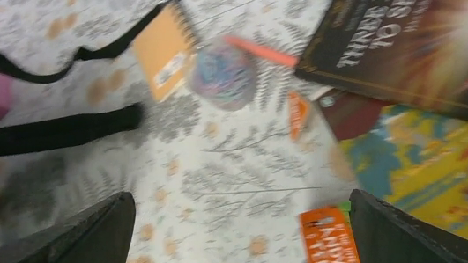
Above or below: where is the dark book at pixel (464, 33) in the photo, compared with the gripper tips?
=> above
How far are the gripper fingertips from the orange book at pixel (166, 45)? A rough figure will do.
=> 35 centimetres
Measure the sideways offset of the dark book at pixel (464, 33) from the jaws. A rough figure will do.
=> 15 centimetres right
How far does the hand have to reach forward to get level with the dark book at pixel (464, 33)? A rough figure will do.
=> 15 centimetres
